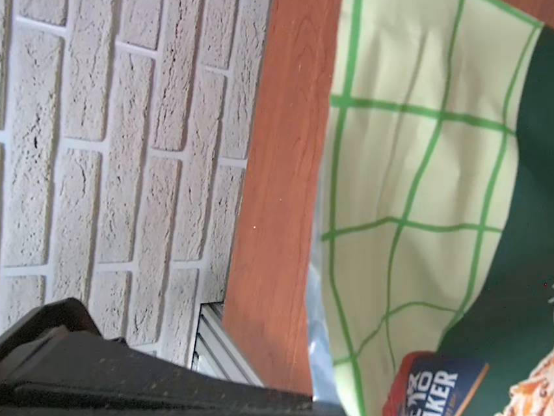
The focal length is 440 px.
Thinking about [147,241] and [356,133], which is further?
[147,241]

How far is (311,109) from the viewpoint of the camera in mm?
485

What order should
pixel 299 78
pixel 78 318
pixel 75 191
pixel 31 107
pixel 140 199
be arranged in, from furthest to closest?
pixel 140 199 → pixel 75 191 → pixel 31 107 → pixel 299 78 → pixel 78 318

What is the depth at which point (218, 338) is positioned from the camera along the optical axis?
65.9 centimetres

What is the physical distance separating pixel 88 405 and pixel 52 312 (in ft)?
0.139

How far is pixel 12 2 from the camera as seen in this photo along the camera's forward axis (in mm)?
525

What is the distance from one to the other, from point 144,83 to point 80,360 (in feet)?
1.726

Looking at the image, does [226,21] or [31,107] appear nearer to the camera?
[31,107]

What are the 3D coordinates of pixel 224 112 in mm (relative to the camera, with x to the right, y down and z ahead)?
(-64, -124, 651)

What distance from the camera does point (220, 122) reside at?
653 millimetres

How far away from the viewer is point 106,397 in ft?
0.328

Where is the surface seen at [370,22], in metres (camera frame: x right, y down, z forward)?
(0.019, -0.033, 0.083)

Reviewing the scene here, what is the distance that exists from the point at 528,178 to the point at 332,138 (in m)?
0.048

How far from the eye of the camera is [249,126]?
2.226 feet

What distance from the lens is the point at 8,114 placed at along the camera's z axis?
547mm

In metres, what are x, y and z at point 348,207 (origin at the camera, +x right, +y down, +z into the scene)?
(0.015, 0.000, 0.088)

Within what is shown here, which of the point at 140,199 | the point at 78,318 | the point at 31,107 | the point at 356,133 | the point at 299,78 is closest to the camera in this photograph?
the point at 356,133

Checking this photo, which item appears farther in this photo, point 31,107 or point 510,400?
point 31,107

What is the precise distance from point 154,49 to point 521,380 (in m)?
0.577

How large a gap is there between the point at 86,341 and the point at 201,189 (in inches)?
21.59

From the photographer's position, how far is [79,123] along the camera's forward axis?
578 millimetres

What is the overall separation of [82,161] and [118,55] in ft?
0.410

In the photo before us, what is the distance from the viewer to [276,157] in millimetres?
549
